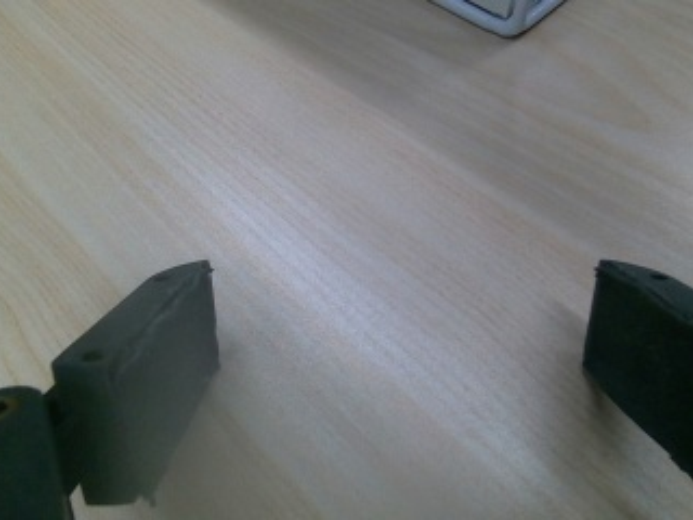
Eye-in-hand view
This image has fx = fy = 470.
Input: How far off is the bare wooden table at (x=334, y=163) from whoever took this picture? Give it in centimetres. Number only. (Use NOT_FOUND if it's out of view.)
Output: 12.7
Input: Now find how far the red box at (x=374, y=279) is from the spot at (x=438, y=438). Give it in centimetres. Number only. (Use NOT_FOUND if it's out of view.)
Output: NOT_FOUND
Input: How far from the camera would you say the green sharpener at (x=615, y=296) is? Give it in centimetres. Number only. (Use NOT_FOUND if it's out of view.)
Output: NOT_FOUND
